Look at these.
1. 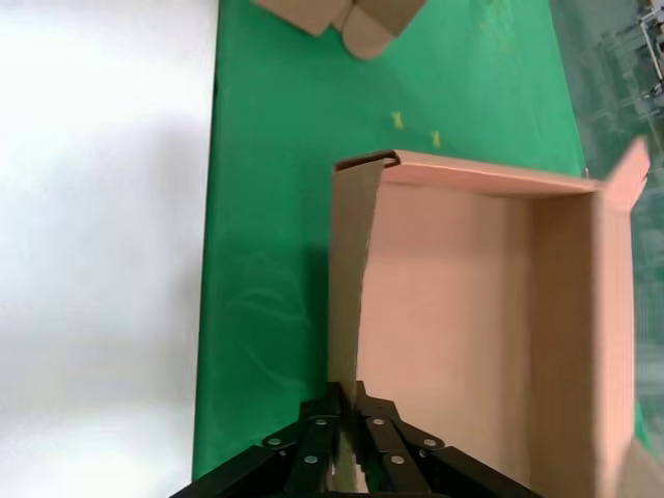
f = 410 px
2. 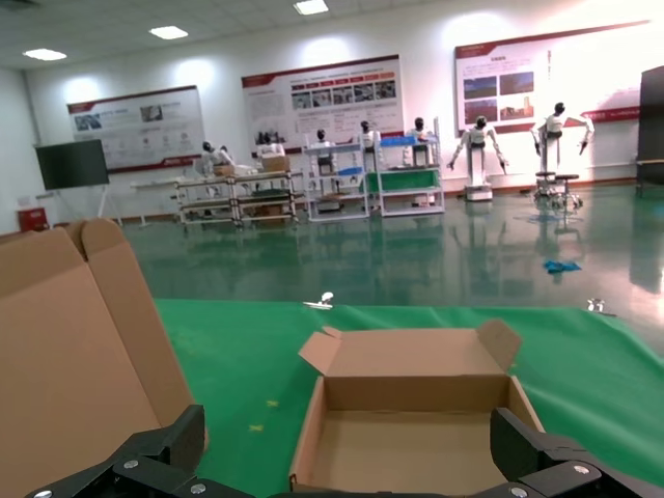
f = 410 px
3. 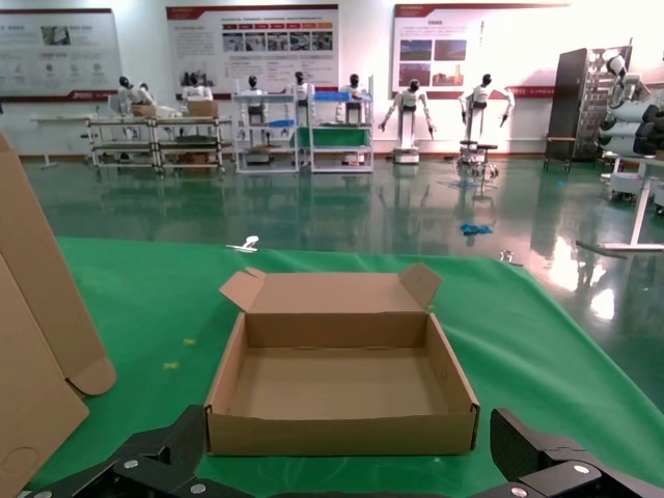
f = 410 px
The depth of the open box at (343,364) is 49 cm.
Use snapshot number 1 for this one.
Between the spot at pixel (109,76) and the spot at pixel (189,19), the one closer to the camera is the spot at pixel (109,76).
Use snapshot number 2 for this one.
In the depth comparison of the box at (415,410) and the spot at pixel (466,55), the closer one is the box at (415,410).
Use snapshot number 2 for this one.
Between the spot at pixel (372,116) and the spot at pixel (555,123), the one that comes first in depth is the spot at pixel (555,123).
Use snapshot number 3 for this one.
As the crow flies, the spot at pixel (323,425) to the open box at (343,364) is 15 cm.
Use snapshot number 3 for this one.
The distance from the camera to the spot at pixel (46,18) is 522 cm.
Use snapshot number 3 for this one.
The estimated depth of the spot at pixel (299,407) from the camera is 42 cm.
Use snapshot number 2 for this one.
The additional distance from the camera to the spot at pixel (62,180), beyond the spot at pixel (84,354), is 570 cm.
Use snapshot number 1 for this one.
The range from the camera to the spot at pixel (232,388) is 21 cm.
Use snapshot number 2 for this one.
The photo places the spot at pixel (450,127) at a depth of 567 cm.
